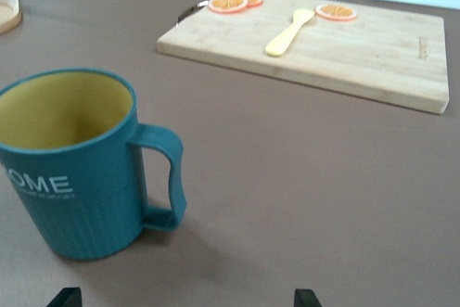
Q1. Pulling the cup to centre it in the picture: is the trailing edge its right or left side?
1) right
2) left
A1. 2

Q2. Suppose the picture is rotated 270 degrees counterclockwise. Is the rectangular wooden cutting board located at 386,56 then in the top or bottom half?
1) top
2) bottom
A2. 2

